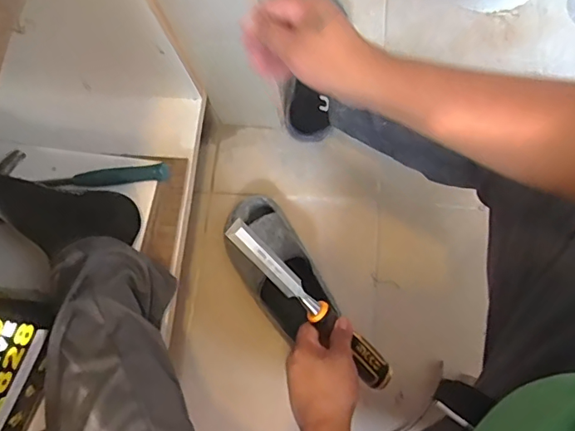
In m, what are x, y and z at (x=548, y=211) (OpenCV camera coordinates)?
(0.264, -0.005, 0.473)

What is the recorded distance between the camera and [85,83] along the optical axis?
75.4 centimetres

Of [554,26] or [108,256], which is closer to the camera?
[108,256]

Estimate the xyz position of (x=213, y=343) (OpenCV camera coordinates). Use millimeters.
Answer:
(-116, 203, 812)

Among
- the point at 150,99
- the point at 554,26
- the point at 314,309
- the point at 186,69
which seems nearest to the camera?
the point at 314,309

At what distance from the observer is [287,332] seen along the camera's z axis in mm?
778

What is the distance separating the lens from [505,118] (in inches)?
13.82

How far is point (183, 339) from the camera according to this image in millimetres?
819

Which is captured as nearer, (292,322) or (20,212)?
(20,212)

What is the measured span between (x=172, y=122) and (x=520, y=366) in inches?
22.29

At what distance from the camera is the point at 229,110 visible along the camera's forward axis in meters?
0.879

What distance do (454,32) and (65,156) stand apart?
72.0 cm

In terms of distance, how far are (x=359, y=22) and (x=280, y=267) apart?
609 millimetres

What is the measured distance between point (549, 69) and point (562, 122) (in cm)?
71.4

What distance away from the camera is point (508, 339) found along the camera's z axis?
20.18 inches

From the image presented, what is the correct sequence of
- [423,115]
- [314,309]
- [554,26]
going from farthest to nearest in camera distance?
[554,26]
[314,309]
[423,115]

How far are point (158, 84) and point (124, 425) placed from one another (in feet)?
1.584

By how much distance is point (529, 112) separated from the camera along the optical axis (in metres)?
0.340

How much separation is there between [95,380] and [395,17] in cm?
79.5

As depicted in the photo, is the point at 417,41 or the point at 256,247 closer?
the point at 256,247

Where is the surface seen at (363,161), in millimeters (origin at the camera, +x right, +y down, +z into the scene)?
(138, -98, 851)

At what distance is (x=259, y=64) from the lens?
44.5 cm

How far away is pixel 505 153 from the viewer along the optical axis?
0.369 m
